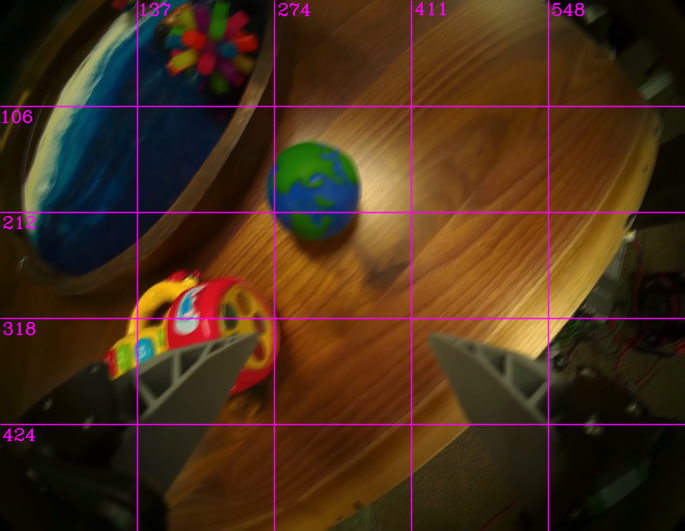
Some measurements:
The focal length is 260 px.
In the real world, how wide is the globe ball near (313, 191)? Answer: 60 mm
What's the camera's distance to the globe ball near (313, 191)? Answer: 149 mm
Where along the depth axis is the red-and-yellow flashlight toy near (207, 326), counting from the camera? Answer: 139 mm
